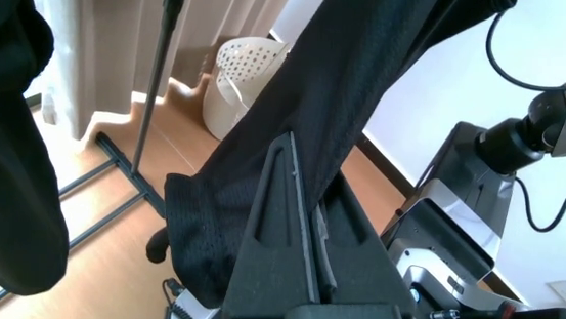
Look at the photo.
How much distance separates the camera from pixel (210, 37)? Reply in plain English.
The camera is 1.24 meters from pixel (210, 37).
Quick one: depth of pixel (545, 279)? Reply in plain English.
1.65 meters or so.
In this image, which is closer: pixel (561, 96) or pixel (222, 119)? Reply in plain English.
Pretty sure it's pixel (561, 96).
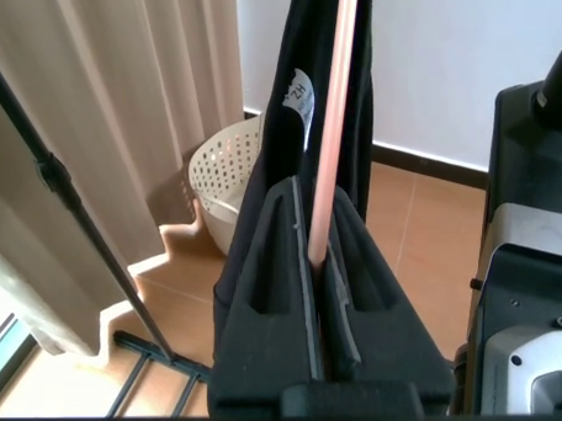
How much distance separates the camera from pixel (515, 170)? Reply in plain English.
The camera is 0.42 meters from pixel (515, 170).
Quick one: depth of pixel (465, 161)? Reply in plain English.
1.60 meters or so.
In this image, which is closer: pixel (105, 382) or pixel (70, 36)? Reply in plain English.
Pretty sure it's pixel (70, 36).
